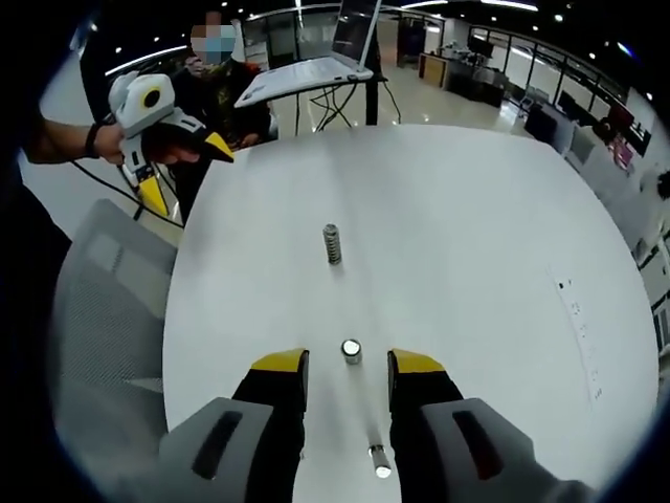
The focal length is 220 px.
**Question:** How far is the white worktop at column 450, row 210 to the spring at column 332, row 244? Use cm.
**Answer:** Measured point to point, the white worktop at column 450, row 210 and the spring at column 332, row 244 are 20.1cm apart.

**Question:** Say which is nearer to the lens: the upright pin at column 351, row 351 or the white worktop at column 450, row 210.
**Answer:** The nearer to the camera, of the upright pin at column 351, row 351 and the white worktop at column 450, row 210, is the upright pin.

**Question:** How far is the spot at column 476, row 381 to the upright pin at column 351, row 351? Use cm.
**Answer:** distance from the spot at column 476, row 381 to the upright pin at column 351, row 351 is roughly 15.0cm

**Question:** Which one is less deep in the scene, the spring at column 332, row 244 or the spot at column 356, row 70?
**Answer:** Of the spring at column 332, row 244 and the spot at column 356, row 70, nearest the camera position is the spring at column 332, row 244.

**Question:** What's the range from the camera to the spot at column 316, row 377? Use cm.
**Answer:** In this image, the depth of the spot at column 316, row 377 is roughly 19.3cm.

**Question:** Let me know the depth of the spot at column 442, row 350. Use cm.
**Answer:** The camera is separated from the spot at column 442, row 350 by 20.0cm.

**Question:** What depth would a depth sensor at the camera report for the spot at column 360, row 312? Use cm.
**Answer:** The spot at column 360, row 312 lies at roughly 22.9cm from the camera.

**Question:** Can you tell me whether the spot at column 476, row 381 or the spot at column 412, row 87 is closer to the camera?
**Answer:** Between the spot at column 476, row 381 and the spot at column 412, row 87, the lens is nearest to the spot at column 476, row 381.

